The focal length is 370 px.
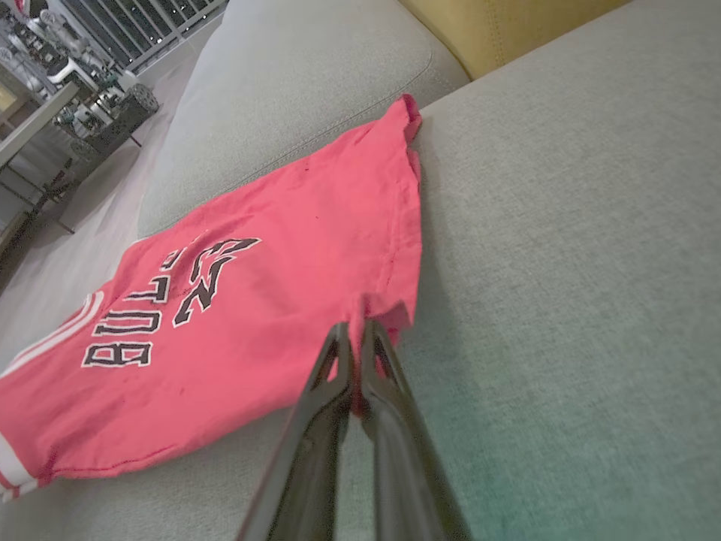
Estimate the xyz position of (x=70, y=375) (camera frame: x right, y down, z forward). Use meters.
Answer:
(-0.219, 0.079, 0.266)

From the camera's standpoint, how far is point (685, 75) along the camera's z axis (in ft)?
0.755

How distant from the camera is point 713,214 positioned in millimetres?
168

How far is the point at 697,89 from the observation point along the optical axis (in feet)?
0.713

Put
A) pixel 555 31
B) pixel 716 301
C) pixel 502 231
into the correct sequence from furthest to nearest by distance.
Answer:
pixel 555 31 → pixel 502 231 → pixel 716 301

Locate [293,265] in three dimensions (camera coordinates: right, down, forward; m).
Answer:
(-0.046, -0.003, 0.252)

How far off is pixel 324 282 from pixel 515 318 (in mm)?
108

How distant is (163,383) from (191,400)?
0.037 metres

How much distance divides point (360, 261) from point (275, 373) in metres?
0.080

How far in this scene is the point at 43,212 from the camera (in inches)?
98.30

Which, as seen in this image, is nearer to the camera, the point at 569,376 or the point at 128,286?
the point at 569,376

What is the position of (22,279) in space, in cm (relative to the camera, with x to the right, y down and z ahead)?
(-178.3, 4.6, 187.4)

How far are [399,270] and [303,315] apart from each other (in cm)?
6.0

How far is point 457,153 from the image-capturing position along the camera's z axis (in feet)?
0.901

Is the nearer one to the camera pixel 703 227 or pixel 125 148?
pixel 703 227

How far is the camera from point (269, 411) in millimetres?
183

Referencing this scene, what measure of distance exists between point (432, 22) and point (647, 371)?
0.576 metres

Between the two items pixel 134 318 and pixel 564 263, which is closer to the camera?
pixel 564 263

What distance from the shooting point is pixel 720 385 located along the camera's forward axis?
13.0cm

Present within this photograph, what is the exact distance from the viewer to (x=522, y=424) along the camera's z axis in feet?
0.485

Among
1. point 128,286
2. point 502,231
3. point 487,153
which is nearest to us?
point 502,231

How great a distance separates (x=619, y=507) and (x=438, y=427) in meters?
0.069

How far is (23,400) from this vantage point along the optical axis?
0.820 feet
